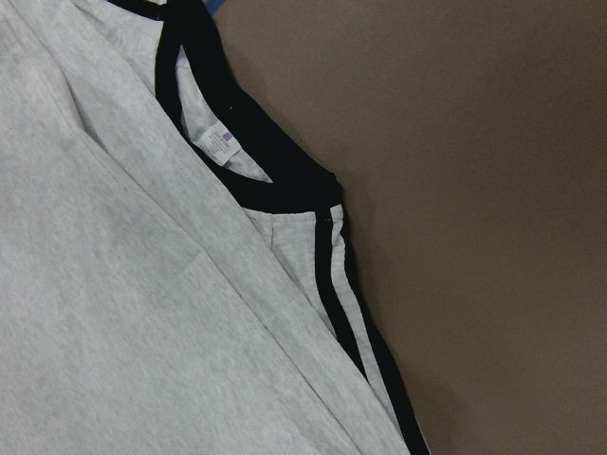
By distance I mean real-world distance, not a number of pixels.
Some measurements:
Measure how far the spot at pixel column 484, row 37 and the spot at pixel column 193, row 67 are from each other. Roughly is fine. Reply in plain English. The direct distance between the spot at pixel column 484, row 37 and the spot at pixel column 193, row 67 works out to 190 mm.
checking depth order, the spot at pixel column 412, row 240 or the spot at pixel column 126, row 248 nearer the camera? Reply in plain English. Of the spot at pixel column 412, row 240 and the spot at pixel column 126, row 248, nearest the camera position is the spot at pixel column 412, row 240.
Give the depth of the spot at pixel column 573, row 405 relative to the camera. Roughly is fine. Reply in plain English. The spot at pixel column 573, row 405 sits 247 mm from the camera.
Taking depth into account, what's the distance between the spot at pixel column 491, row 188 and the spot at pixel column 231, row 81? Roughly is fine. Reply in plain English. The actual distance between the spot at pixel column 491, row 188 and the spot at pixel column 231, row 81 is close to 182 mm.
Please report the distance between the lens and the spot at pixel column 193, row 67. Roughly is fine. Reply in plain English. The spot at pixel column 193, row 67 sits 308 mm from the camera.
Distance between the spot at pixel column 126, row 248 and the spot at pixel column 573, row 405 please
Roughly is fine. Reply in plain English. In the real scene, the spot at pixel column 126, row 248 and the spot at pixel column 573, row 405 are separated by 310 mm, point to point.
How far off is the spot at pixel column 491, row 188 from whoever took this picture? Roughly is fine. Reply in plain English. The distance between the lens and the spot at pixel column 491, row 188 is 257 mm.
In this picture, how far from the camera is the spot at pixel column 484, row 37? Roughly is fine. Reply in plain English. The depth at the spot at pixel column 484, row 37 is 254 mm.
